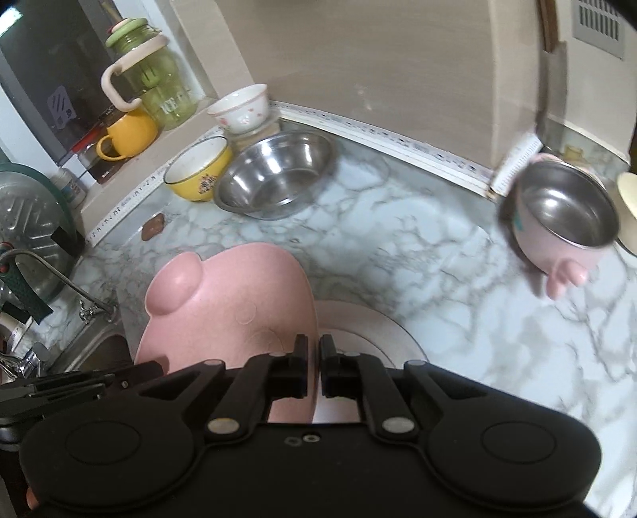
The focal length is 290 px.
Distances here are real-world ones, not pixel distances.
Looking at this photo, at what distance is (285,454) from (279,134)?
47.1 cm

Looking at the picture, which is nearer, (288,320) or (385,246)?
(288,320)

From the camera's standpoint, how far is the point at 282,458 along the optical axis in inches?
1.88

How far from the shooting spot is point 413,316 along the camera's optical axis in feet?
0.896

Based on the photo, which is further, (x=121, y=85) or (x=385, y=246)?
(x=121, y=85)

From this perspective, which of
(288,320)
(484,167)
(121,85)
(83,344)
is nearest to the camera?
(288,320)

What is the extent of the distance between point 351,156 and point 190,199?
278mm

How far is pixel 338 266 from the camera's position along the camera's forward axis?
333 millimetres

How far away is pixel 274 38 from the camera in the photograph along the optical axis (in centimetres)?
34.7

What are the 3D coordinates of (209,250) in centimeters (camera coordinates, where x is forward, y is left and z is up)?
(42.1, 15.3, 3.1)

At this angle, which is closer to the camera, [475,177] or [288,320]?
[288,320]

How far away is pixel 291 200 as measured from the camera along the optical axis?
0.349 metres

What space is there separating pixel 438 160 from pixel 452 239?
91 millimetres

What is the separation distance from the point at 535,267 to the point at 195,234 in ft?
1.566

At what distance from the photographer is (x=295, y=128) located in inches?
19.41

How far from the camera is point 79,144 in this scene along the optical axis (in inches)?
15.37

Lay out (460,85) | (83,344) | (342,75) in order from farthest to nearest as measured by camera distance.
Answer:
(83,344), (342,75), (460,85)

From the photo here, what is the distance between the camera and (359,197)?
1.268 ft

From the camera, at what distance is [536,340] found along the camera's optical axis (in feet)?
0.704

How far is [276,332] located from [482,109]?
0.253 m

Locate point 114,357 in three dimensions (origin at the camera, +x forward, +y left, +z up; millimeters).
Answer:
(407, 338, -147)

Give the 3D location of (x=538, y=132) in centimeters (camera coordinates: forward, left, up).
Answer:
(27.5, -29.8, 18.3)

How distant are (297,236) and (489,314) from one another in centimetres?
24.6
